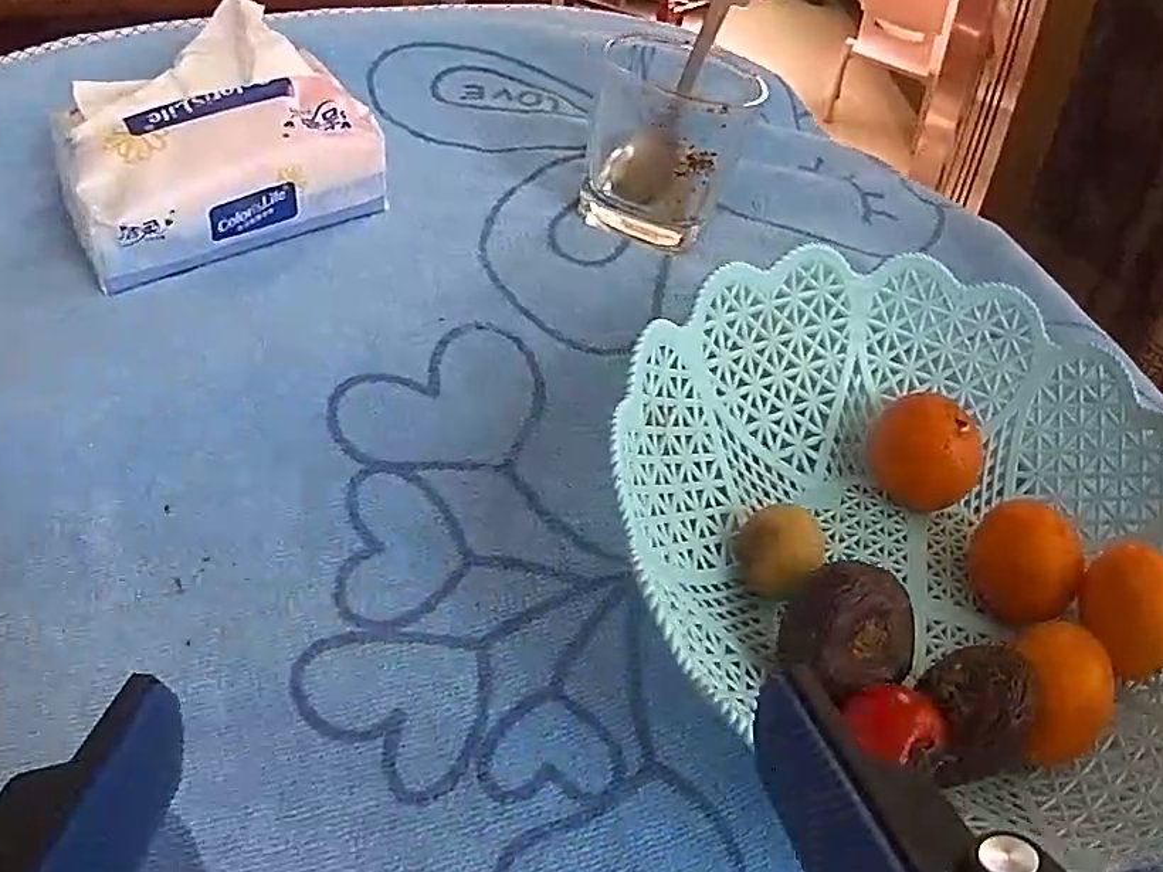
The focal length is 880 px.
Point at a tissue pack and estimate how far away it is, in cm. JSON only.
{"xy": [223, 173], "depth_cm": 31.4}
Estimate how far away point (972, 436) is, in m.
0.247
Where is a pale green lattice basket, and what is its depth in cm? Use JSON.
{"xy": [847, 350], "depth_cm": 28.0}
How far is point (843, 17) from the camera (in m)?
3.501
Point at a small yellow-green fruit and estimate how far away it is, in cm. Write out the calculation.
Pixel: (776, 549)
Edge pixels: (777, 505), (777, 600)
Size in the image = 600 - 505 = 95 px
Physical size ~ 2.7 cm
Depth = focal length * physical size / size in the image = 880 * 2.7 / 95 = 25.0 cm
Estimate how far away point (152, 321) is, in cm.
30.7
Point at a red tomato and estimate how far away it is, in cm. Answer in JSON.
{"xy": [889, 722], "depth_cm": 18.1}
